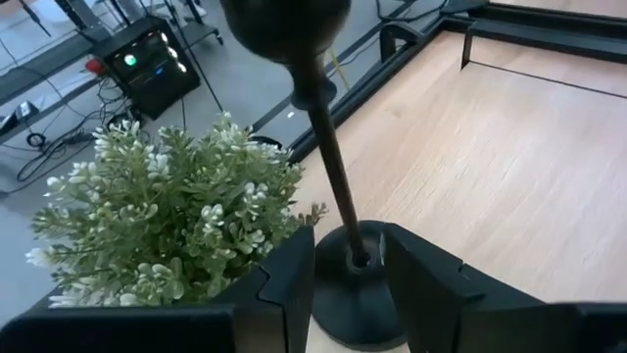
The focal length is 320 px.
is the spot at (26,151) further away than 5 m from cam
No.

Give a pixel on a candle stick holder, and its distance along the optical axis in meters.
(338,195), 0.11 m

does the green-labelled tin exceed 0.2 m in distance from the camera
There isn't a green-labelled tin in this view.

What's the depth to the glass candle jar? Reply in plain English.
I can't find the glass candle jar in this picture.

